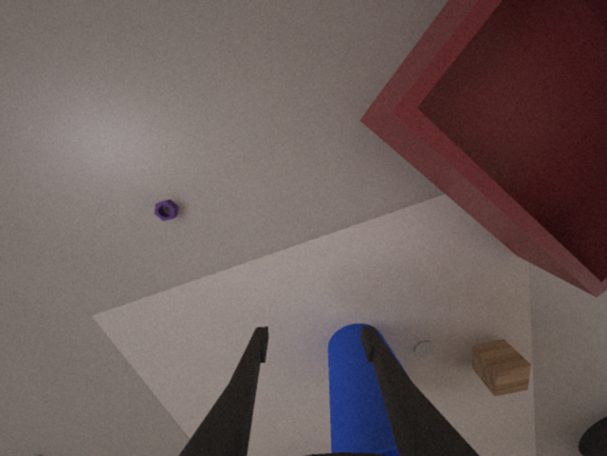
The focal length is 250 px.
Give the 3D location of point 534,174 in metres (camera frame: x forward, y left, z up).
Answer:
(0.177, -0.164, 0.038)

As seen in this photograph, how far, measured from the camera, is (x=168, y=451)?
26.5 cm

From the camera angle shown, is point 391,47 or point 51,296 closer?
point 391,47

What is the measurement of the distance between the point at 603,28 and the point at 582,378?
31.4 cm

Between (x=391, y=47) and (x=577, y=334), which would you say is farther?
(x=577, y=334)

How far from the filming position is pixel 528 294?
0.709ft

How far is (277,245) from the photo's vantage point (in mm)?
191

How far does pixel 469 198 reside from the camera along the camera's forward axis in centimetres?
14.8

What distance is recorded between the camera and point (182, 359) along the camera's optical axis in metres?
0.222

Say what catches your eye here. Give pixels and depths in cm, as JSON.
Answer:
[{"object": "nut", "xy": [162, 214], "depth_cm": 17.5}, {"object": "bin", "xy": [512, 125], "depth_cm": 16.5}, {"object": "cup", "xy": [357, 397], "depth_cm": 15.3}, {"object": "cube", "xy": [501, 368], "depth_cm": 20.8}]

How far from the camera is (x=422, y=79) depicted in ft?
0.348

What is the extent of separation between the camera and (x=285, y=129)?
0.538 feet

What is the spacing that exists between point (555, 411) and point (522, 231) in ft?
0.948

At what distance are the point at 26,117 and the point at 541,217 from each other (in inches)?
14.07

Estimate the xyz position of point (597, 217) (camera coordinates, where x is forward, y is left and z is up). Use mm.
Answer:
(166, -195, 7)

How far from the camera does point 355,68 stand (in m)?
0.154

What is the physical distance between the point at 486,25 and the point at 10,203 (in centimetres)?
32.4

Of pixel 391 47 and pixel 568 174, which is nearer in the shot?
pixel 391 47
